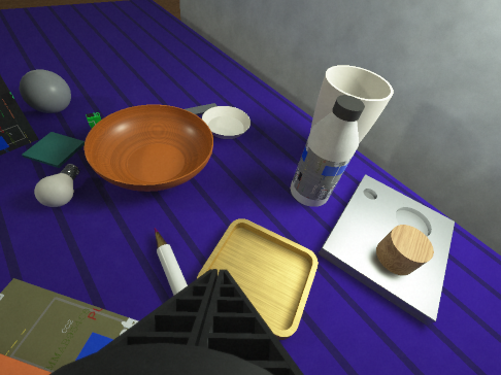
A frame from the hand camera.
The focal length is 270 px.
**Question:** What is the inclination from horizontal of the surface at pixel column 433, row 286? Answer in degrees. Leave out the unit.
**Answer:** 0

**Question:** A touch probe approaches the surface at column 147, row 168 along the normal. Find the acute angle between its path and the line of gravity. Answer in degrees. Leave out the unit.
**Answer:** 0

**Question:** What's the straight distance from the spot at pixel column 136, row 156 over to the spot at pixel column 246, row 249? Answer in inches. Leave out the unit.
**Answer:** 8.3

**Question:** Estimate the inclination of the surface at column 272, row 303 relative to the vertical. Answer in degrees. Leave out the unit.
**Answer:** 90

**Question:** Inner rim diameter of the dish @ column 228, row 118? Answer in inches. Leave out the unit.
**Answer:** 3.1

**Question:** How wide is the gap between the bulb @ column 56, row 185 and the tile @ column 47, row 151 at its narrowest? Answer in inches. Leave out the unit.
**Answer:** 1.1

